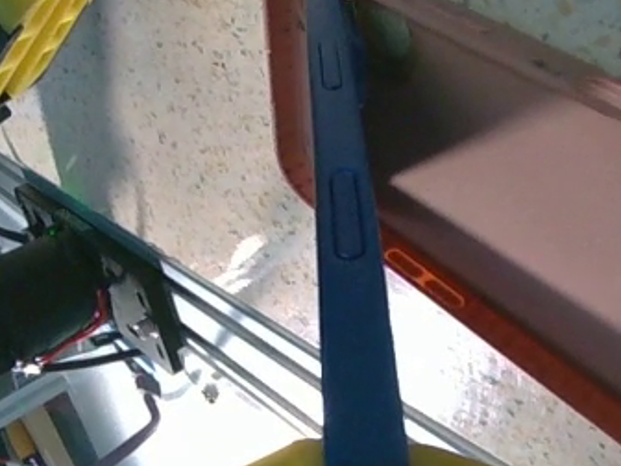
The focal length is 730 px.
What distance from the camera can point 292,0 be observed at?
17.2cm

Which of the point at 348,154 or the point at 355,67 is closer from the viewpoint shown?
the point at 348,154

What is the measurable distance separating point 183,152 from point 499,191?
16.1 cm

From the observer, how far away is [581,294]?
6.00 inches

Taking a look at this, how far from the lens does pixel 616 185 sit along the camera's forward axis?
132 mm

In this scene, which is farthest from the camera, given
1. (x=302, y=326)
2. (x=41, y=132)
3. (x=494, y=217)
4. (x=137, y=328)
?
(x=41, y=132)

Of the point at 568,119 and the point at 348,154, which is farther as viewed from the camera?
the point at 568,119

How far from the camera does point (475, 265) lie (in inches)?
6.89

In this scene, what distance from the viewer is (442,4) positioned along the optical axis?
0.477 ft

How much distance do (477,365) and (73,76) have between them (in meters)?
0.248

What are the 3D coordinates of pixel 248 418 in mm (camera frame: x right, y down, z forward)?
(-31, 95, 376)

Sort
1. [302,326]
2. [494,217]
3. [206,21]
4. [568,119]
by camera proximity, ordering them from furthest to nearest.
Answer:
[302,326] → [206,21] → [494,217] → [568,119]

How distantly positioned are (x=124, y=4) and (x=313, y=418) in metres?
0.180

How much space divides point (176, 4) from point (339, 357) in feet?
0.616

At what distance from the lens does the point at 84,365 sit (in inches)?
18.52

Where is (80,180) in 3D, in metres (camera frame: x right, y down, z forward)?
(-0.129, -0.030, 0.419)

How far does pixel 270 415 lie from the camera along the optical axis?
34.5 centimetres

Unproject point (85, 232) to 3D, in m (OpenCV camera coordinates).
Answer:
(-0.131, -0.001, 0.436)

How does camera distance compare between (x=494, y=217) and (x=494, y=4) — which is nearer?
(x=494, y=4)

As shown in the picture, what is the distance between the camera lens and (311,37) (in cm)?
13.3

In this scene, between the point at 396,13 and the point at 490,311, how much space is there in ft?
0.246

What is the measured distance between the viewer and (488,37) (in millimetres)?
136

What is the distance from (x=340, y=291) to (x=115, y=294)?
0.368 metres
